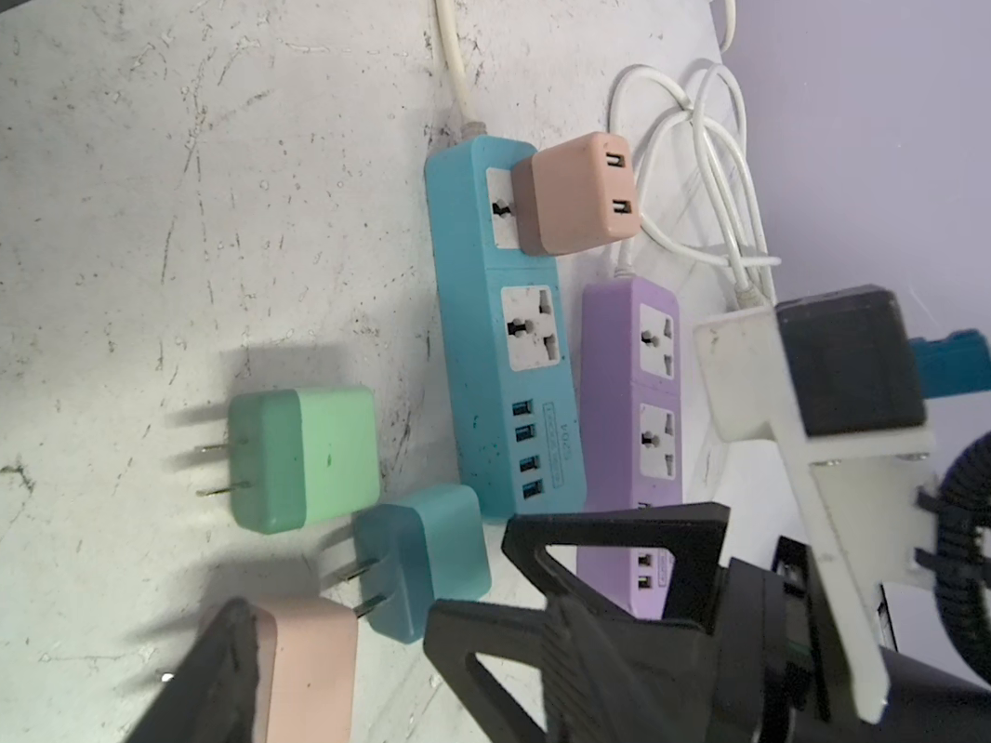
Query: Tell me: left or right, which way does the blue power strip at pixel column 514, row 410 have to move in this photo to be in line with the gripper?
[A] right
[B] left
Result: B
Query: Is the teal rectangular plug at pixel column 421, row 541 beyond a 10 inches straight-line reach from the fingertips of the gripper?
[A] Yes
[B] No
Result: B
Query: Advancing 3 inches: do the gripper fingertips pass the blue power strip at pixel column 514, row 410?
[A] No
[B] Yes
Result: A
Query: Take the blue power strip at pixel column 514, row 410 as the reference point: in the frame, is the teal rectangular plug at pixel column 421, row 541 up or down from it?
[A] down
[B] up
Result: A
